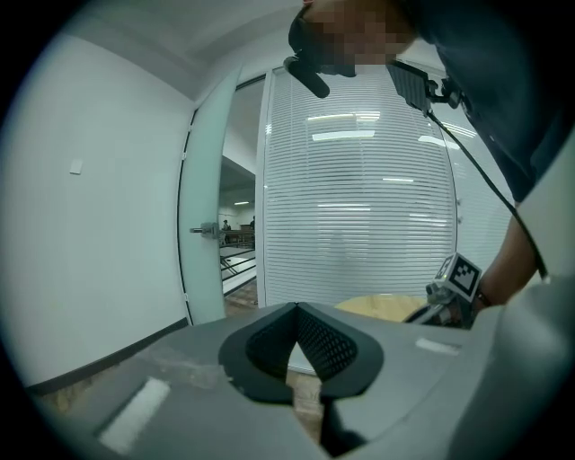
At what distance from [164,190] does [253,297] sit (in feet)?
6.922

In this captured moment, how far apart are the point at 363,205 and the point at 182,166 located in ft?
5.065

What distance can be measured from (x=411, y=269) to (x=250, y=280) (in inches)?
121.47

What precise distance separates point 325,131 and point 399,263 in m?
0.802

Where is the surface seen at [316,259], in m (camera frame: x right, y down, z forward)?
(0.143, 0.148, 0.688)

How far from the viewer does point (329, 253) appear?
668mm

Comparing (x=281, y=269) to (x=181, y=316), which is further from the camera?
(x=181, y=316)

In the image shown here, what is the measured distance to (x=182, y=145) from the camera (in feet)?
3.316

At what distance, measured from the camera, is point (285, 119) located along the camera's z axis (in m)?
0.709

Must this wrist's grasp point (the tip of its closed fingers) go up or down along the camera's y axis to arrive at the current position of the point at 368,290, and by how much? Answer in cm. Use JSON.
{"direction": "down", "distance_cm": 25.5}

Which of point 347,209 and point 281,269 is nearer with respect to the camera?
point 347,209

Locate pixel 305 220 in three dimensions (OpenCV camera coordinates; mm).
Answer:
(87, -54, 698)

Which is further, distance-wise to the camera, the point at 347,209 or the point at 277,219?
the point at 277,219

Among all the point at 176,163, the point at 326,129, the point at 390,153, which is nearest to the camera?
the point at 390,153

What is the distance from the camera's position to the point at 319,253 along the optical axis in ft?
2.241

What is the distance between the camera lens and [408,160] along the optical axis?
51.9 cm

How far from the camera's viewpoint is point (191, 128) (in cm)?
100.0

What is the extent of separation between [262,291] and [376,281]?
2.100ft

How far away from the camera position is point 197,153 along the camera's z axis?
76.3 cm

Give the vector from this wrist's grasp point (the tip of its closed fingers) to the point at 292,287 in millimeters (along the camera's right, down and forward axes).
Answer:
(10, 270, 623)

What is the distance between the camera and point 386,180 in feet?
1.857

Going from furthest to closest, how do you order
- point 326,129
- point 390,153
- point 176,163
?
point 176,163, point 326,129, point 390,153

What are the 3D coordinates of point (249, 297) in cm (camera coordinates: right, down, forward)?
(-71.7, 120.6, 224.1)

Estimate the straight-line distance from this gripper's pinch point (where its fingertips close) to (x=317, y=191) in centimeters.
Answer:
63.6

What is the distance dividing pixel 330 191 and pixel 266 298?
719 millimetres

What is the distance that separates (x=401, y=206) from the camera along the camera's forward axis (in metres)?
0.549

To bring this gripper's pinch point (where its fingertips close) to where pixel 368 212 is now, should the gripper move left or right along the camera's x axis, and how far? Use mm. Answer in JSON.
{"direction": "right", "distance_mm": 379}
